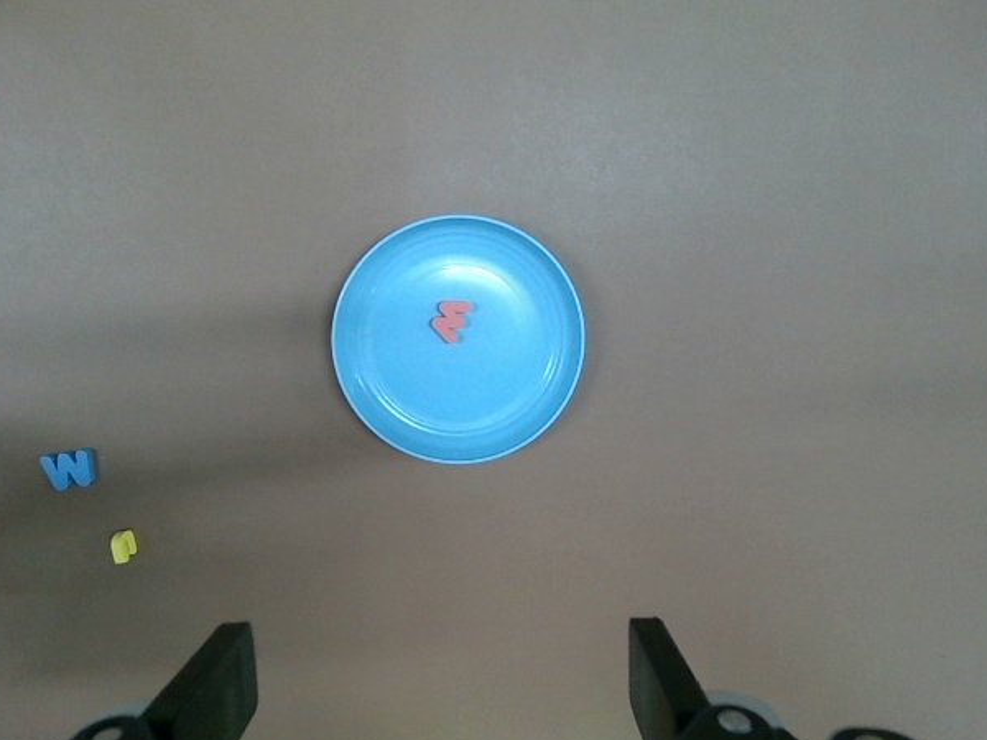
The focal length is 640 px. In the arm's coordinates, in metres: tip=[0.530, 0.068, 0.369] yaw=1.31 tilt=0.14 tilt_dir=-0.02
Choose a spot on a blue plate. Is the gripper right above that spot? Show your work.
Blue plate: pixel (515, 387)
Spot straight below the gripper: (452, 359)
Error right in the picture ≈ 0.051 m
Error up in the picture ≈ -0.025 m
Picture right, in the arm's axes = (cos(yaw), sin(yaw)) = (cos(1.31), sin(1.31)) = (0.258, 0.966)
Picture up, in the arm's axes = (-sin(yaw), cos(yaw)) = (-0.966, 0.258)
Move = error right × picture right + error up × picture up = 0.051 × (0.258, 0.966) + (-0.025) × (-0.966, 0.258) = (0.037, 0.043) m
New position = tip + move = (0.530, 0.068) + (0.037, 0.043) = (0.567, 0.111) m
Distance to move = √(0.037² + 0.043²) = 0.057 m
Lined up (within 0.02 m)? 0.057 ≥ 0.02, so no
